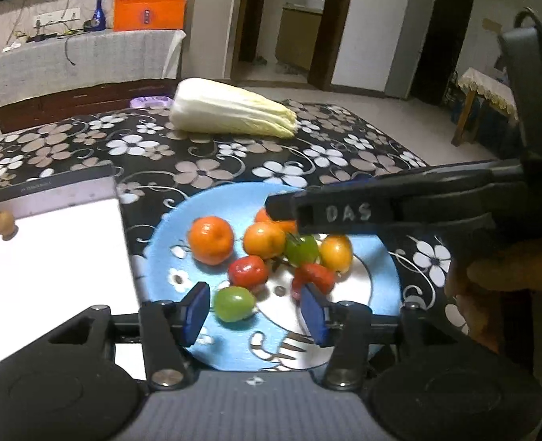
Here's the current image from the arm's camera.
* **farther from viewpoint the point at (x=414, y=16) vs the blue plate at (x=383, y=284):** the point at (x=414, y=16)
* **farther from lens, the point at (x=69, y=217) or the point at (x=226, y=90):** the point at (x=226, y=90)
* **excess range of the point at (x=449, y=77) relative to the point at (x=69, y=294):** 3.107 m
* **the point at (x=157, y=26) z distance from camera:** 1.310 m
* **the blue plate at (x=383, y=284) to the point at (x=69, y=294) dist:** 0.262 m
